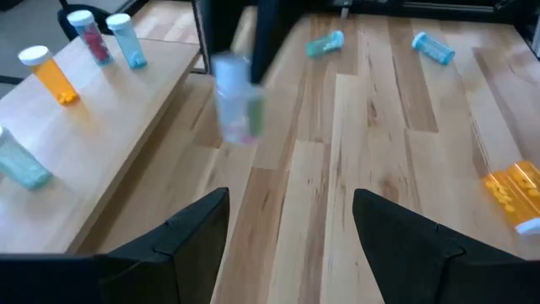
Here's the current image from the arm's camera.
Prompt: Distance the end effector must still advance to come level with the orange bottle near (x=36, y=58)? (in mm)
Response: 192 millimeters.

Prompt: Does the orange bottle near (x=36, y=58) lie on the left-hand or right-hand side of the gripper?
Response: Left.

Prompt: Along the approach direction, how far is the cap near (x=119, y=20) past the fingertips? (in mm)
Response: 255 millimeters.

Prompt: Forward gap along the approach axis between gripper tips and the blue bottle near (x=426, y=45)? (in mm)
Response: 374 millimeters.

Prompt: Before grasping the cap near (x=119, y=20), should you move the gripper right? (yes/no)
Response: No.

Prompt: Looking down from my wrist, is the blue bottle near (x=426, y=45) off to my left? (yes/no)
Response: No.

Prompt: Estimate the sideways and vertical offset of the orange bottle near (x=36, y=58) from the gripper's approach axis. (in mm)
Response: 248 millimeters to the left, then 53 millimeters up.

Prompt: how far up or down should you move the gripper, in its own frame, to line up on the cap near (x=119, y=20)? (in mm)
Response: 94 millimeters up.

